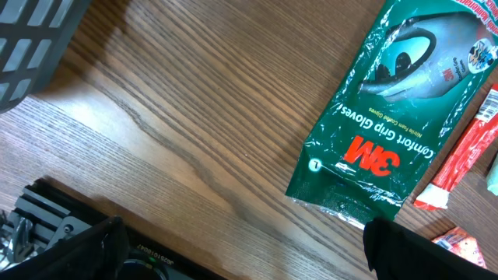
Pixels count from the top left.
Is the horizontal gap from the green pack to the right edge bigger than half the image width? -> no
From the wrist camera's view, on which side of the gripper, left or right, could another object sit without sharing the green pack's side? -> left
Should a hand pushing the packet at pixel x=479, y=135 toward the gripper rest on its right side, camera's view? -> yes
